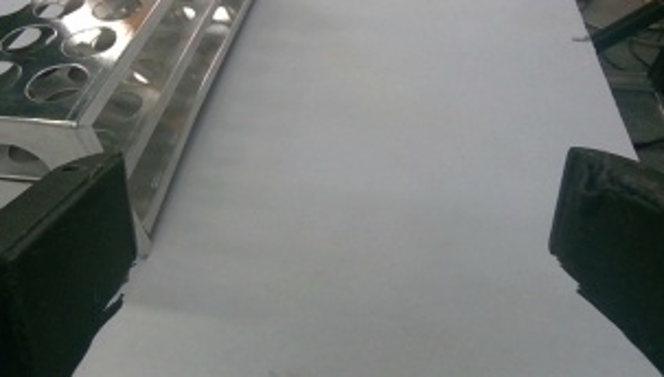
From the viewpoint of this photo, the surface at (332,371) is 16.0 cm away.
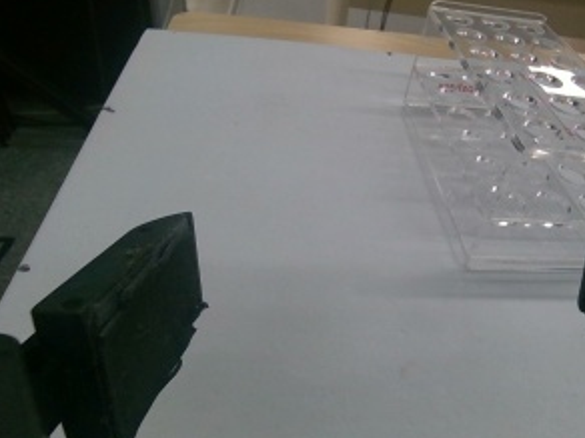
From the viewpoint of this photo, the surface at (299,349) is 17.1 cm away.
